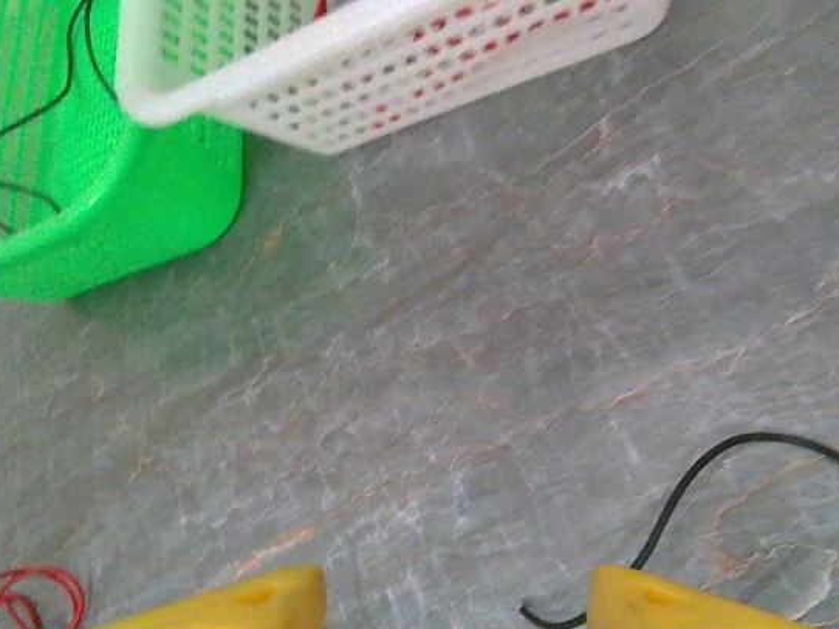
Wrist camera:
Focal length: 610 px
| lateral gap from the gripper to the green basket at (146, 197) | Left 15 cm |
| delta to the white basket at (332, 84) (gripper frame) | Left 5 cm / up 7 cm / forward 22 cm |
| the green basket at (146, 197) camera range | 29 cm |
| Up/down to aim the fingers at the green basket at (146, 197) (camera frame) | Up |
